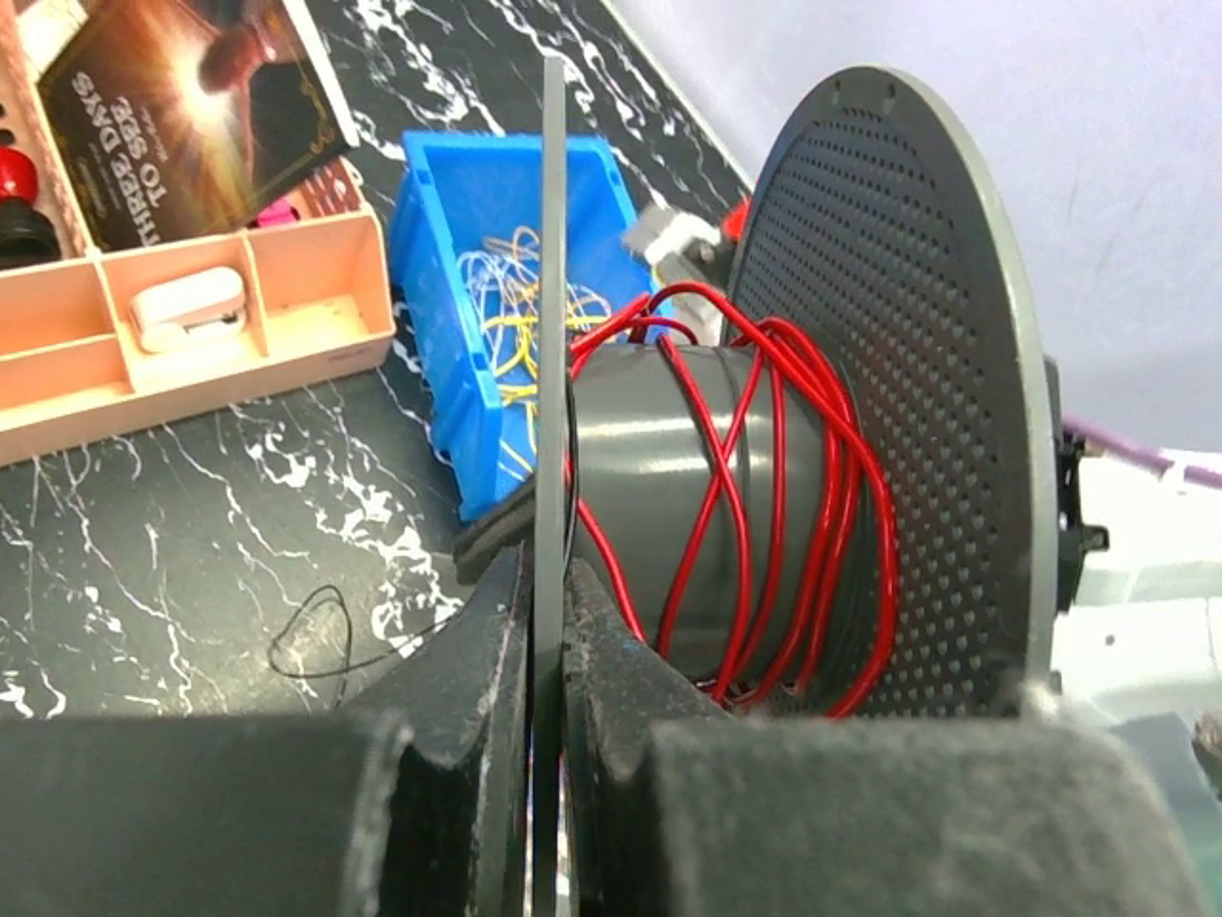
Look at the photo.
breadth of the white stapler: 1.6 inches
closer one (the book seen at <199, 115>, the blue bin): the book
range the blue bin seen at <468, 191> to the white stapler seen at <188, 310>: 8.2 inches
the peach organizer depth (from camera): 18.1 inches
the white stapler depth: 19.0 inches
